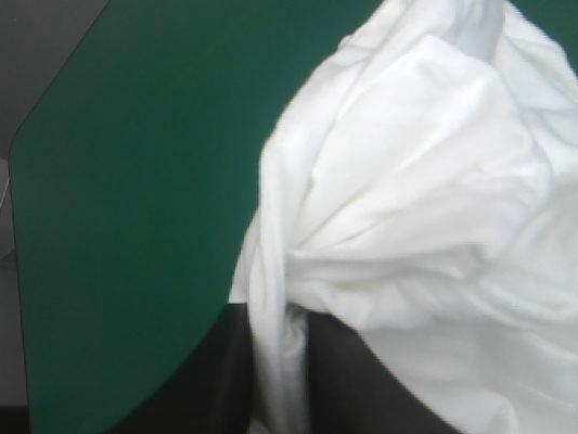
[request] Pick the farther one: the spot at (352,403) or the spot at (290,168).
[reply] spot at (290,168)
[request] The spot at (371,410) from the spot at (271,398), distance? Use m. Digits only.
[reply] 0.032
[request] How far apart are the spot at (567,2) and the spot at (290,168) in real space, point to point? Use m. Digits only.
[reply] 0.174
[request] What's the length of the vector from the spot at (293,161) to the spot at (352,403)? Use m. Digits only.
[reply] 0.052
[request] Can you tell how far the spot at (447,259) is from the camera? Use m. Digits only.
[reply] 0.117
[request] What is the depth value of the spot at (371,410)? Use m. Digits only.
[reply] 0.079
